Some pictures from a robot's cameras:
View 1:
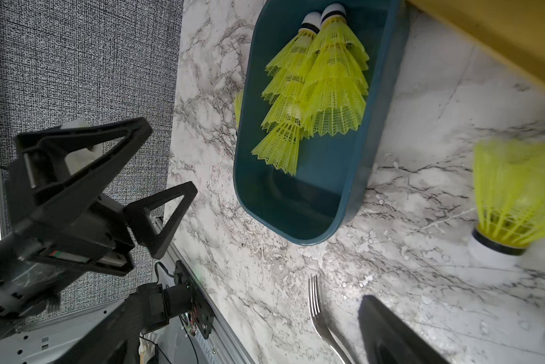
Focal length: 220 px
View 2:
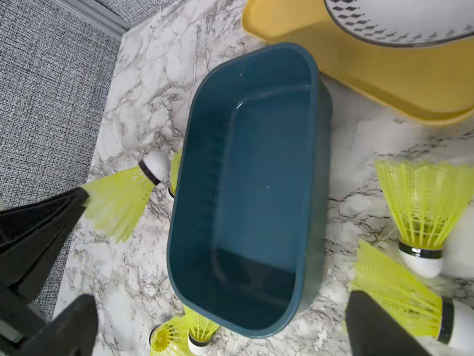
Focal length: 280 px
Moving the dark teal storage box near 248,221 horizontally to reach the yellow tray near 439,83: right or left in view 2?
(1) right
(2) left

(1) right

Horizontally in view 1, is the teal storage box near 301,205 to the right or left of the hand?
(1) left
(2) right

(2) right

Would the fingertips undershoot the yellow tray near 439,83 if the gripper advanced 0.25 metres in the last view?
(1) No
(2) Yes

(1) No

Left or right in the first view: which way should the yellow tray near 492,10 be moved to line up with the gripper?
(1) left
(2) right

(1) left

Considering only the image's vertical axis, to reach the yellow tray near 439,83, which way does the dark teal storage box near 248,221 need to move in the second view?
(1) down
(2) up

(2) up

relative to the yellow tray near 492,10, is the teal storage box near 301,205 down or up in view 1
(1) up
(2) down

(2) down

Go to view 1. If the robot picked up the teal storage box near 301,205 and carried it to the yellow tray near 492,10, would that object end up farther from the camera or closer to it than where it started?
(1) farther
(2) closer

(2) closer

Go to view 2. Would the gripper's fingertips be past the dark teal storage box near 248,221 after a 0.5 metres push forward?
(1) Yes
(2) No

(1) Yes

